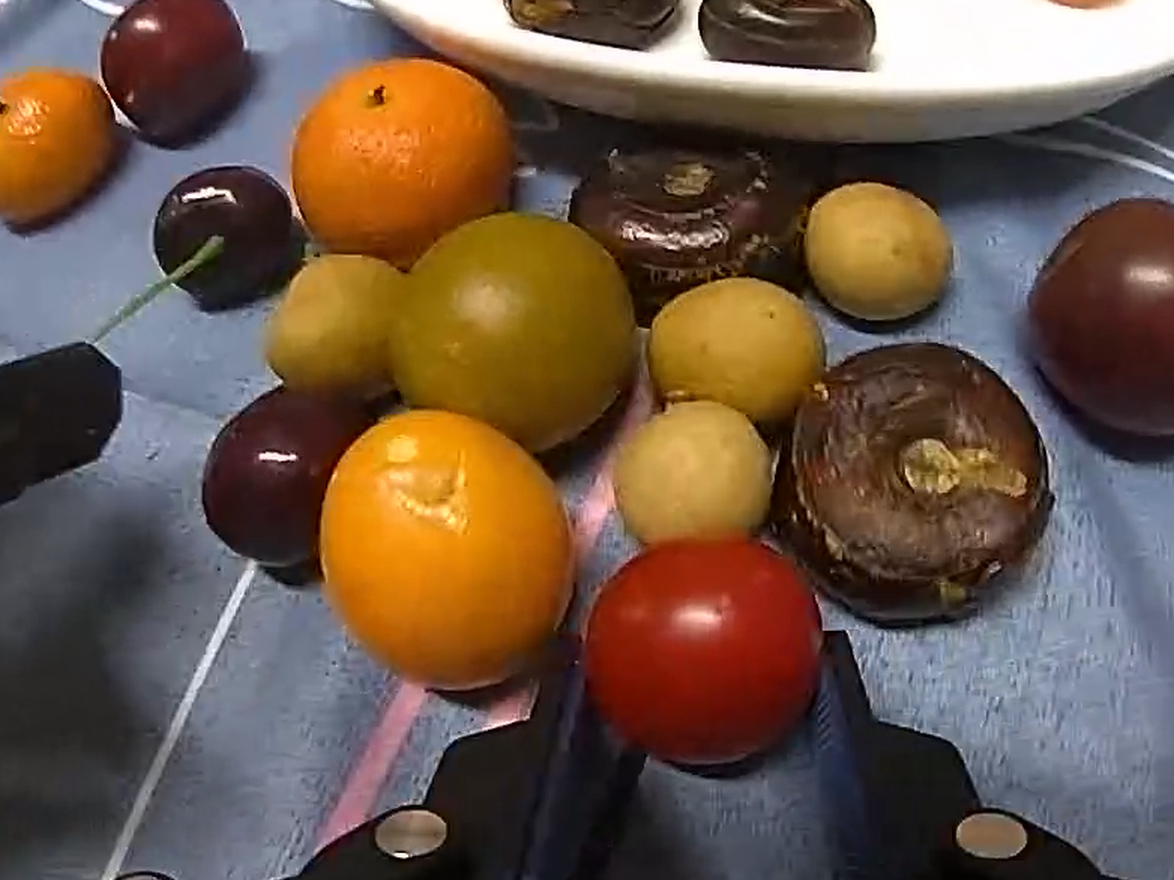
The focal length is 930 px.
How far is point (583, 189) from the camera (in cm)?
16.3
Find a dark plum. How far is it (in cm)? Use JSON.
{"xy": [1143, 313], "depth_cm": 13.0}
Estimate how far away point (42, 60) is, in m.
0.231
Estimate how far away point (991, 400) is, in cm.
13.0
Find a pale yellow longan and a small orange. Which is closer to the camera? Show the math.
Pale yellow longan: at (692, 470), depth ≈ 12.5 cm
Small orange: at (448, 548), depth ≈ 10.5 cm
Depths: 10.5 < 12.5
Closer to the camera: small orange
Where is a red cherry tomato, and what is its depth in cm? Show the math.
Pixel: (703, 650)
Edge pixels: (583, 662), (819, 644)
Size in pixels = sqrt((819 - 583)^2 + (662 - 644)^2) = 237 px
Physical size ≈ 2.9 cm
Distance from the camera = focal length * physical size / size in pixels = 930 * 2.9 / 237 = 11.4 cm
